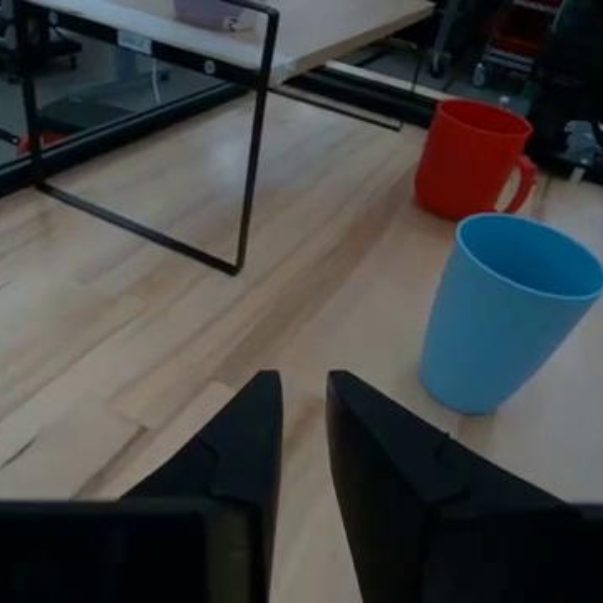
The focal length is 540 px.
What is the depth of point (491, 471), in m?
0.066
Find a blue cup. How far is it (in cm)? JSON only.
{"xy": [530, 267], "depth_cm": 31.2}
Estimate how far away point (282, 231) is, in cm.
45.6
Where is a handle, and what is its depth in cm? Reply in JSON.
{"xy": [526, 166], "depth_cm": 45.8}
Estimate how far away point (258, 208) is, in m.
0.483
